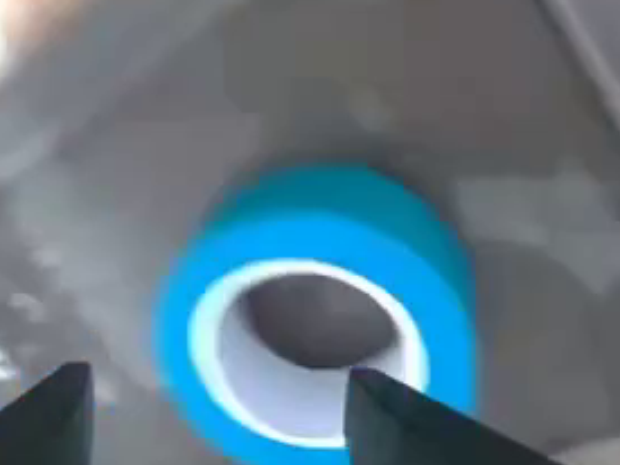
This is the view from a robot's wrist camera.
Give the depth of point [294, 30] relative to the camera. Report lengths in millimeters. Return JSON. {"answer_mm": 146}
Give the depth of point [109, 398] relative to the camera. Report lengths in millimeters. Return JSON. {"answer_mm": 197}
Give the depth of point [62, 459] relative to the camera. Report lengths in millimeters. Return JSON. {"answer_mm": 78}
Give the depth of point [603, 256] relative to the camera. Report lengths in millimeters. Return JSON. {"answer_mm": 157}
Give the depth of point [23, 400] relative to the camera. Report lengths in millimeters. Return JSON. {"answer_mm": 85}
Give the depth of point [30, 369] relative to the camera. Report lengths in millimeters. Return JSON. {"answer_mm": 198}
Camera distance of point [539, 98]? Report lengths in millimeters. Return JSON. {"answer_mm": 145}
If I drew a straight line from point [603, 256] to point [23, 400], how long would it be? Report lengths in millimeters. Return JSON. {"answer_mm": 116}
